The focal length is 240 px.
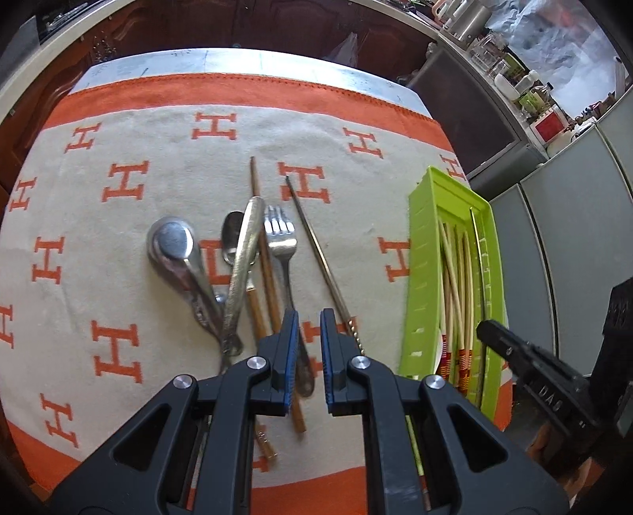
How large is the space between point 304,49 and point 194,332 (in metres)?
1.018

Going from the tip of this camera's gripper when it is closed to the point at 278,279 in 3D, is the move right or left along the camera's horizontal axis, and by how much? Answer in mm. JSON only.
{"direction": "left", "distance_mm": 24}

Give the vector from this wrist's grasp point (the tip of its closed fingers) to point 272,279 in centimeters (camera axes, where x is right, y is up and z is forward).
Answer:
(-2.8, 1.1, 5.4)

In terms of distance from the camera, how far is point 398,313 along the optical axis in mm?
210

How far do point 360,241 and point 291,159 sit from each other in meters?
0.106

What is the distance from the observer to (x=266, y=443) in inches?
5.42

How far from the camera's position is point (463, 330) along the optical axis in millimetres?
221

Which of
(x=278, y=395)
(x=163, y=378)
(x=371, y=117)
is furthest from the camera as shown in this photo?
(x=371, y=117)

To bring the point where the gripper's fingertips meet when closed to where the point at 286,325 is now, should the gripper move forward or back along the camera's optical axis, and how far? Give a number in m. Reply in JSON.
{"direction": "back", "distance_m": 0.026}

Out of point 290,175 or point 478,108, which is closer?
point 290,175

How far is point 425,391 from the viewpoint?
2.36 inches

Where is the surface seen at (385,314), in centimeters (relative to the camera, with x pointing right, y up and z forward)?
(6.8, -5.9, 20.5)

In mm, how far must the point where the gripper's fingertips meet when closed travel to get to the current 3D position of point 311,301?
60

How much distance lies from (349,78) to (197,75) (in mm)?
249

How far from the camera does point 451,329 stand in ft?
0.698

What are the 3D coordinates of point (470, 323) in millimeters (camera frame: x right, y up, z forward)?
(184, -86, 225)

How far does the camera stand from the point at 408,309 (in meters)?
0.211

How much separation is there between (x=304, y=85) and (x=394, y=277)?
0.278 m

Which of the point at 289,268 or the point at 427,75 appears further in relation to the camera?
the point at 427,75

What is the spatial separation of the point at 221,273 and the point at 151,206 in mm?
88

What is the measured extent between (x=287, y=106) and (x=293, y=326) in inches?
10.26

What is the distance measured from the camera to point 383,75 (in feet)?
2.808

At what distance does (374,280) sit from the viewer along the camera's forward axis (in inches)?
8.40

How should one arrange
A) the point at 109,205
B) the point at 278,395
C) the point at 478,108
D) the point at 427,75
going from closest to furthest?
the point at 278,395 → the point at 109,205 → the point at 478,108 → the point at 427,75

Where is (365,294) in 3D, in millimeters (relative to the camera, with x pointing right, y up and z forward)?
(49, -40, 207)

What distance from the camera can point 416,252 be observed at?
225 mm

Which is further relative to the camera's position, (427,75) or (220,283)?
(427,75)
